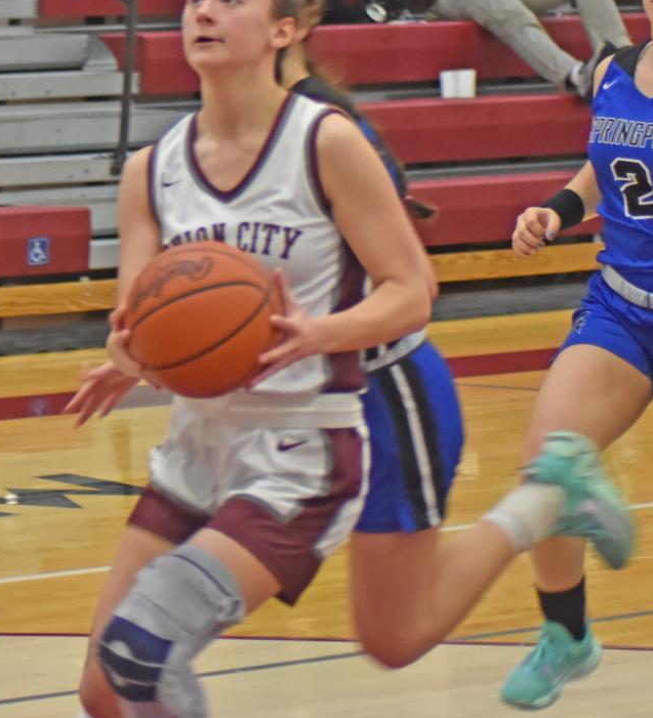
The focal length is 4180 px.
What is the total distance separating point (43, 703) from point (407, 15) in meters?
13.4

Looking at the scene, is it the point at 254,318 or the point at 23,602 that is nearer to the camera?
the point at 254,318

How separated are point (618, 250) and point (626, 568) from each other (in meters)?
2.55

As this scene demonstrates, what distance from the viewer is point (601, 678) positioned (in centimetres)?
824

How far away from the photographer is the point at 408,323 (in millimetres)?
6081

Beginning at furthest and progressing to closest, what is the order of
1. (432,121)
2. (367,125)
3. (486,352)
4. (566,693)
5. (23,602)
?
1. (432,121)
2. (486,352)
3. (23,602)
4. (566,693)
5. (367,125)

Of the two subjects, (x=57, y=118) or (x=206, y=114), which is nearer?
(x=206, y=114)

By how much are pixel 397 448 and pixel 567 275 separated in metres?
14.4

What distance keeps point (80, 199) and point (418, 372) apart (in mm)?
12445

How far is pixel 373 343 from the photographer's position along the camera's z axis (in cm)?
599

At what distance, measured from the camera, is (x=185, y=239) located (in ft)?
20.2

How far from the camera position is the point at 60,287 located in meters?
18.3

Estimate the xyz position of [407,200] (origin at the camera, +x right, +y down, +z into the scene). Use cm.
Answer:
(13, -26, 697)

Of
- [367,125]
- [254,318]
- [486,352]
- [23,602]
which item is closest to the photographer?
[254,318]

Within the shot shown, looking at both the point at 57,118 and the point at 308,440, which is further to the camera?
the point at 57,118

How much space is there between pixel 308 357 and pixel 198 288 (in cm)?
26

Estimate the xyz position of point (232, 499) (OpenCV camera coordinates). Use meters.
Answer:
(-0.13, 0.20, 5.88)

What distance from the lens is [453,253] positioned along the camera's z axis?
20.2m

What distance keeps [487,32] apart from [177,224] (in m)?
15.0

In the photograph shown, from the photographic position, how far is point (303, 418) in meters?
6.00

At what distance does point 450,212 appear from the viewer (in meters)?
20.0

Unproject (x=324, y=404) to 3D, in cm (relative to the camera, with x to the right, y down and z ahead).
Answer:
(0, 7, 605)

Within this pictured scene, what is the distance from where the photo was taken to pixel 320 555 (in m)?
5.96
